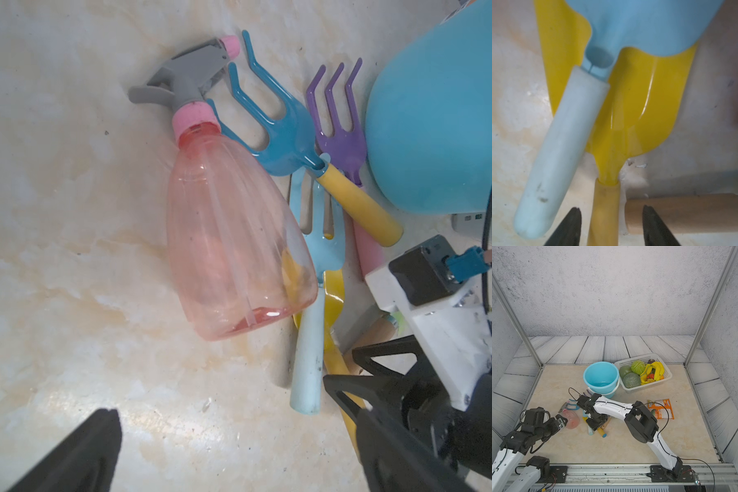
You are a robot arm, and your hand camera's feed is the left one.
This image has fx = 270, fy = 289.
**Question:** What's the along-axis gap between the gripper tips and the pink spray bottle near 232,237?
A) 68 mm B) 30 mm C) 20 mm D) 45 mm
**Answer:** A

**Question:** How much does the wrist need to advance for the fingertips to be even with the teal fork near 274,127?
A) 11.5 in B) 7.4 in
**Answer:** B

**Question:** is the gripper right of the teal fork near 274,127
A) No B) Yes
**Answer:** A

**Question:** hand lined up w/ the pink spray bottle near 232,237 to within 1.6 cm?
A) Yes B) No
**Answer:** B

